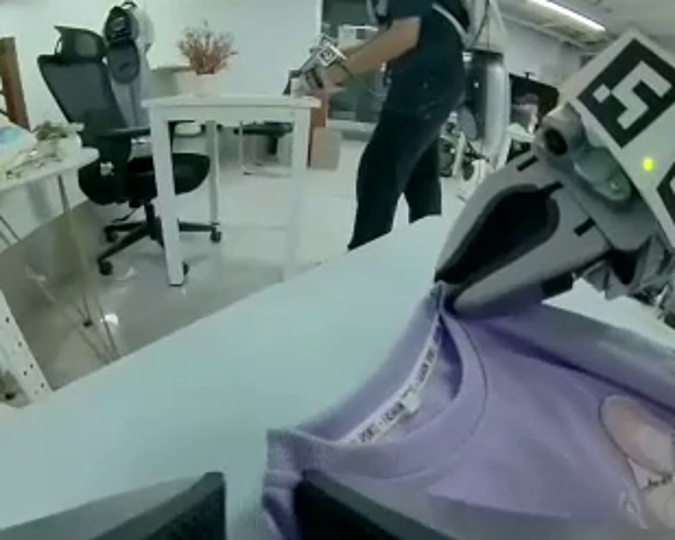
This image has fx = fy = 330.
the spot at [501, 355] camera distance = 20.8 cm
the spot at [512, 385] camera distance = 18.6 cm
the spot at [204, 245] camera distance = 169.1 cm
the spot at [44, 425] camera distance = 10.3 cm
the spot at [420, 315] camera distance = 23.0 cm
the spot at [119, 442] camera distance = 10.9 cm
